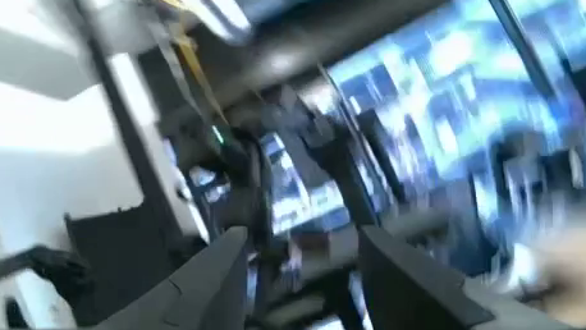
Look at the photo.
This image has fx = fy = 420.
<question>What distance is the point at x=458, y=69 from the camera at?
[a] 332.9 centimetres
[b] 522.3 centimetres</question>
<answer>a</answer>
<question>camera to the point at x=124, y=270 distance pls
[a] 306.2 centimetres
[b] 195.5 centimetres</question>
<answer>a</answer>
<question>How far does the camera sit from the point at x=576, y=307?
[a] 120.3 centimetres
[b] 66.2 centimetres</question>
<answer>b</answer>
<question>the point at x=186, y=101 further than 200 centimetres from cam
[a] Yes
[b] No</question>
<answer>a</answer>
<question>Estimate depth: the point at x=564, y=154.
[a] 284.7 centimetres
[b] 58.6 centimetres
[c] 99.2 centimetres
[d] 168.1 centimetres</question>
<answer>a</answer>
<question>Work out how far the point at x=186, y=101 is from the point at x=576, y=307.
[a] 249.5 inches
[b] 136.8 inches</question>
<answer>b</answer>
